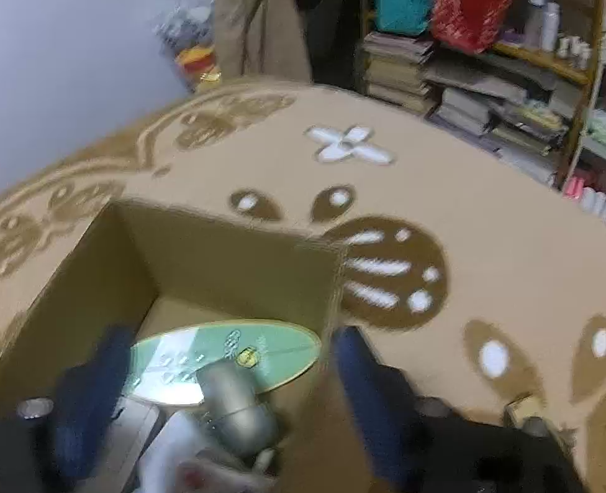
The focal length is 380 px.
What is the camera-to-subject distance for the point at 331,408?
23.9 cm

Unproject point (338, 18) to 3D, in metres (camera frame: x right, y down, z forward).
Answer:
(0.145, -0.737, 1.096)

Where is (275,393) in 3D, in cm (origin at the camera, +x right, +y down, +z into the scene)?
(-1.5, 9.8, 24.3)

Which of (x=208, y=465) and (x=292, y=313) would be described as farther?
(x=292, y=313)

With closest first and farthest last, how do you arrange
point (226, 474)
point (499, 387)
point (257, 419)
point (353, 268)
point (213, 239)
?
point (226, 474), point (257, 419), point (213, 239), point (499, 387), point (353, 268)

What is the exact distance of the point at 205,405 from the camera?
0.185 meters

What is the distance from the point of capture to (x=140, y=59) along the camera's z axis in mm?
1100

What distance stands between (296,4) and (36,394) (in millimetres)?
1178

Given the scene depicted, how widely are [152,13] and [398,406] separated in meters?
1.356

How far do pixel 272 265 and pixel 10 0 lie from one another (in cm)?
117.0

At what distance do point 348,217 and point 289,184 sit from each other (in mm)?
74

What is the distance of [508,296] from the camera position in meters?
0.293

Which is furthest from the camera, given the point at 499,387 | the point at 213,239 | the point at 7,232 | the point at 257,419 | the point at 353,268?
the point at 7,232

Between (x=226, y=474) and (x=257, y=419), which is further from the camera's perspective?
(x=257, y=419)

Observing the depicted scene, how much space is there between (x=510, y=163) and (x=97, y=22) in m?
1.330

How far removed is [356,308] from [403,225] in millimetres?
100

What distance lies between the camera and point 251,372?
9.64 inches

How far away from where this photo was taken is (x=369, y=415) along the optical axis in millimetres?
81

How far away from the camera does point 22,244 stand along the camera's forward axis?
0.338 m

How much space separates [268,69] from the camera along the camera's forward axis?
3.772 feet

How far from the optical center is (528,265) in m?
0.317

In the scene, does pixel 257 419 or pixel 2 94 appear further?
pixel 2 94

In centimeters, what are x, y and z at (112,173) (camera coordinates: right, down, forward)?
(-23.4, -9.2, 42.8)
